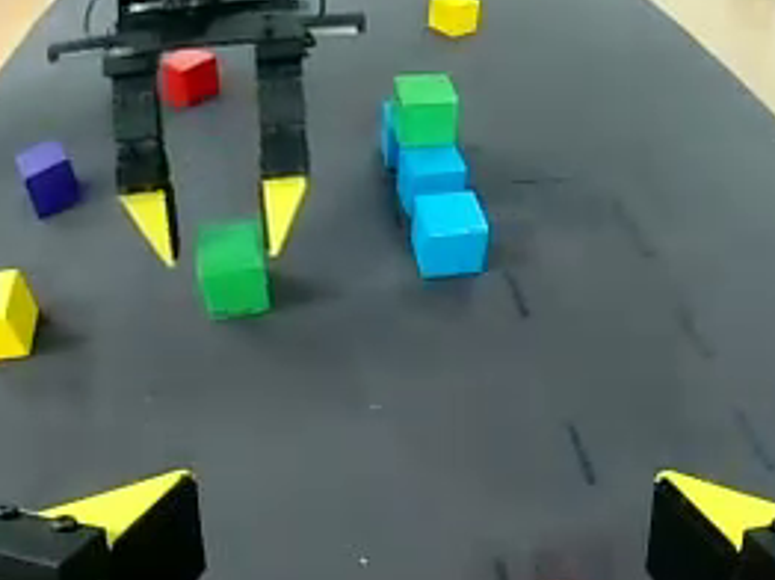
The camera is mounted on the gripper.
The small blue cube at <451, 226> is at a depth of 0.291 m.
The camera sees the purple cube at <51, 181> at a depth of 0.303 m.
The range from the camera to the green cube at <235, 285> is 0.263 m.
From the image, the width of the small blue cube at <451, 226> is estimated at 0.036 m.
